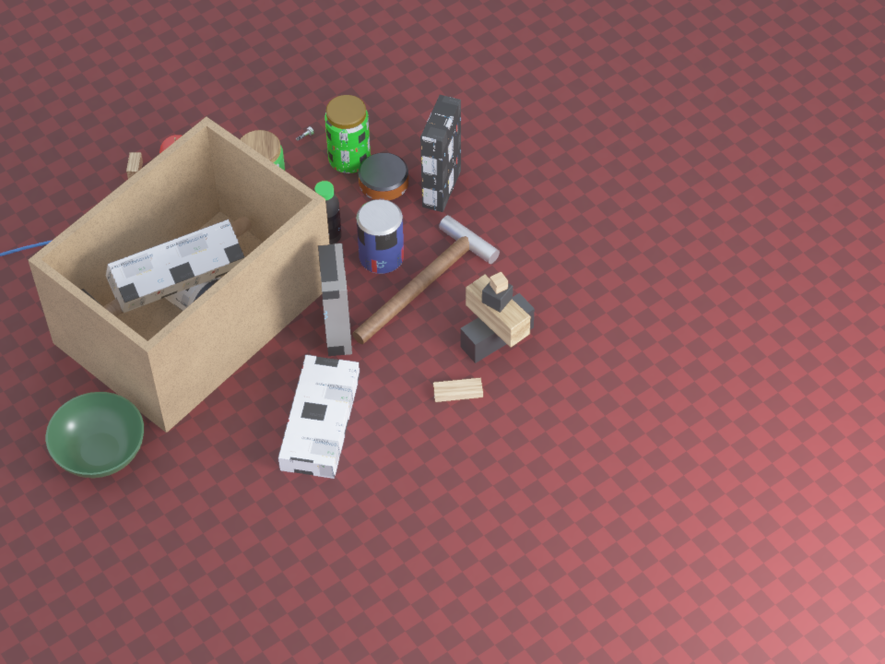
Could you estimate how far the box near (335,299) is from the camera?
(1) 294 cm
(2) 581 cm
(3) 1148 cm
(1) 294 cm
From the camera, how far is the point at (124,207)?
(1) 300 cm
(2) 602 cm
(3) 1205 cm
(1) 300 cm
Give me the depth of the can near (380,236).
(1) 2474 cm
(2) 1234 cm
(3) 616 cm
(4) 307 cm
(4) 307 cm
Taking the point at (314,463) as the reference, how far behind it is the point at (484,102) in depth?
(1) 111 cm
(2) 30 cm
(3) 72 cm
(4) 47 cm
(4) 47 cm
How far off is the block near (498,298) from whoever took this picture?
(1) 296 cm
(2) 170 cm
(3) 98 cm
(1) 296 cm
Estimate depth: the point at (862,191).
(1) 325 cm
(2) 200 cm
(1) 325 cm
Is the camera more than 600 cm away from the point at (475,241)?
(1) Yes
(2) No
(2) No
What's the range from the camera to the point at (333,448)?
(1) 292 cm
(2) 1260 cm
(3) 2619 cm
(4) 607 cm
(1) 292 cm
